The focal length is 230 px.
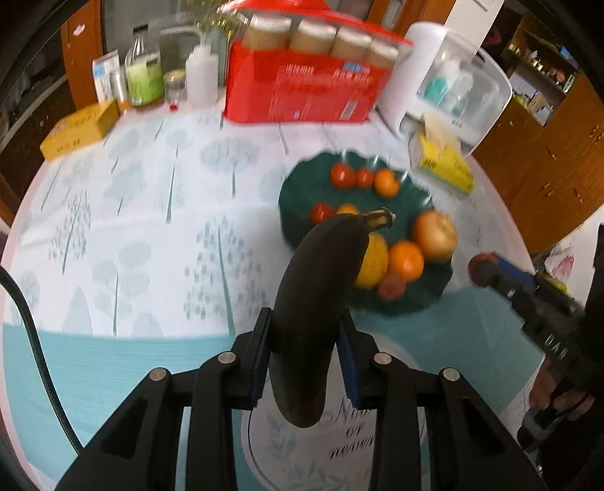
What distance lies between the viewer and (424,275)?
264 millimetres

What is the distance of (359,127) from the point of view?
41.4 centimetres

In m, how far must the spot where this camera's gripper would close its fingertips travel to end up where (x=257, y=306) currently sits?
0.098

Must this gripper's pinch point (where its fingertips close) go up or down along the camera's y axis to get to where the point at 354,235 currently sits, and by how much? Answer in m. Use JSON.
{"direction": "up", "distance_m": 0.044}

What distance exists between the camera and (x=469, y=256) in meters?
0.317

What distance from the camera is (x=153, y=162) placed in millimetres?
271

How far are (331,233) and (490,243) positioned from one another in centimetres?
44.3

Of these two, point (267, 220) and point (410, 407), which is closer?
point (410, 407)

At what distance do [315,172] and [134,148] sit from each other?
298mm

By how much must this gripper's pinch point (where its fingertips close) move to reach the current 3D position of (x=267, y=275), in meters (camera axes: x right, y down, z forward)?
(-0.033, -0.015, 0.103)

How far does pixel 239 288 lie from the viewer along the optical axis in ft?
0.728

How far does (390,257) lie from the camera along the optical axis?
0.797 ft

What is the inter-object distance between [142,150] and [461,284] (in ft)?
1.752

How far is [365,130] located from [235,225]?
1.115ft

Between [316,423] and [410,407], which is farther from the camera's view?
[316,423]

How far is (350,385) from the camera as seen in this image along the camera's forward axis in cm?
7.4

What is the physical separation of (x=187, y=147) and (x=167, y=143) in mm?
42

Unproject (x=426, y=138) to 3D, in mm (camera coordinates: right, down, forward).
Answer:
(239, -224, 354)

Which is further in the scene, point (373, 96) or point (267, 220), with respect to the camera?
point (373, 96)

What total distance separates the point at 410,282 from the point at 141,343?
0.990 feet

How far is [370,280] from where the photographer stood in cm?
21.3

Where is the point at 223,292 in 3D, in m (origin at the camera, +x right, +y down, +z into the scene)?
(-0.076, 0.036, 0.217)

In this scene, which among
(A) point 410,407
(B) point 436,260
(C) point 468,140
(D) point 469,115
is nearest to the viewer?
(A) point 410,407

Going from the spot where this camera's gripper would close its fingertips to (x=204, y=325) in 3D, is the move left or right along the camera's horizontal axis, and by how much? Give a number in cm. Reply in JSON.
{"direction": "left", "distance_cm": 9.0}

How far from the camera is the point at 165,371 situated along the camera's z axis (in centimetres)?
6.6

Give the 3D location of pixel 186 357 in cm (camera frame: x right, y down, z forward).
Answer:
(-10.5, 9.3, 18.0)

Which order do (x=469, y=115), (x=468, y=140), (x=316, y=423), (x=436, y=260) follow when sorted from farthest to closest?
(x=468, y=140)
(x=469, y=115)
(x=436, y=260)
(x=316, y=423)
